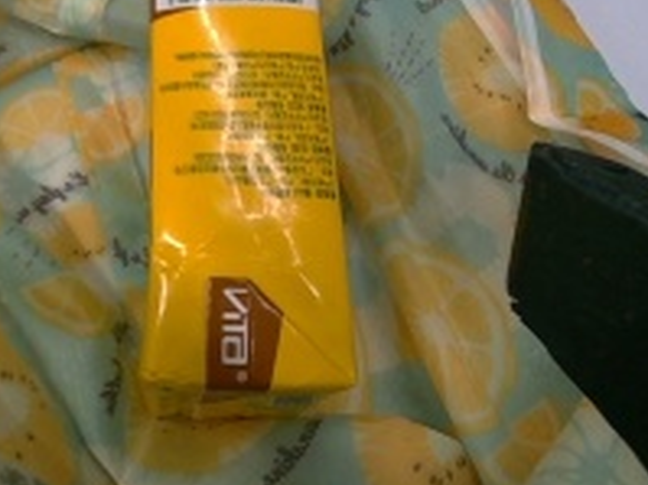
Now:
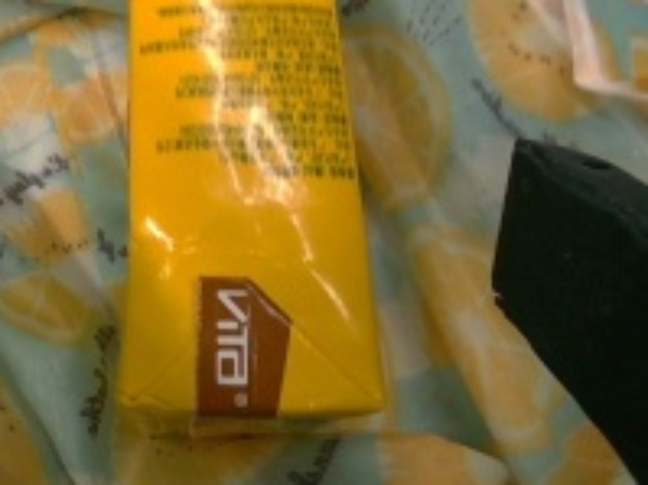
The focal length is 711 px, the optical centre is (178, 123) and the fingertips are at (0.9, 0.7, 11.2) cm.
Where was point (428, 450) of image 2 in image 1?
[395, 429]
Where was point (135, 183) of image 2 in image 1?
[155, 200]
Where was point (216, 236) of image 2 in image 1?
[223, 244]
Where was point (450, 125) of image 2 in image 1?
[421, 153]
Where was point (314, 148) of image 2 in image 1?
[303, 173]
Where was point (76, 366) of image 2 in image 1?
[96, 355]
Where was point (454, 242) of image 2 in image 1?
[423, 254]
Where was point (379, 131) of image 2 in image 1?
[361, 157]
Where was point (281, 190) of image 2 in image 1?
[276, 208]
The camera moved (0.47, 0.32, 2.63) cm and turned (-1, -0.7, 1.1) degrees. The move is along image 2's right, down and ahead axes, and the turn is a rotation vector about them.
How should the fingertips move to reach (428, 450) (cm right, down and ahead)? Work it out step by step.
In image 1: (395, 429)
Lens distortion: small
Corrected for the turn = (395, 429) rotated by (1, 0.7, -1.1) degrees = (409, 411)
Parallax in y = 411 − 450 = -39 px
Pixels from centre = 411 − 123 = 288 px
Depth = (focal length × move down − pixels from centre × move ahead) / parallax = (711 × 0.32 − 288 × 2.63) / (-39) = (227.52 − 757.44) / (-39) = -529.92 / (-39) = 13.6 cm
Right of the camera = (x − centre x) × depth / focal length = (428 − 178) × 13.6 / 711 = 4.8 cm
Down from the camera = (y − centre y) × depth / focal length = (450 − 123) × 13.6 / 711 = 6.3 cm
Offset = (right, down, depth) − fingertips = (4.8, 6.3, 13.6) − (0.9, 0.7, 11.2) = (3.9, 5.6, 2.4) cm
Between the fingers? no
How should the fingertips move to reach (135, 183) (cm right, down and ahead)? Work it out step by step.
In image 1: (155, 200)
Lens distortion: small
Corrected for the turn = (155, 200) rotated by (1, 0.7, -1.1) degrees = (165, 188)
Parallax in x = 165 − 135 = 30 px
Pixels from centre = 165 − 178 = -13 px
Depth = (focal length × move right − pixels from centre × move ahead) / parallax = (711 × 0.47 − (-13) × 2.63) / 30 = (334.17 − (-34.19)) / 30 = 368.36 / 30 = 12.3 cm
Right of the camera = (x − centre x) × depth / focal length = (135 − 178) × 12.3 / 711 = -0.7 cm
Down from the camera = (y − centre y) × depth / focal length = (183 − 123) × 12.3 / 711 = 1.0 cm
Offset = (right, down, depth) − fingertips = (-0.7, 1.0, 12.3) − (0.9, 0.7, 11.2) = (-1.6, 0.3, 1.1) cm
Between the fingers? maybe
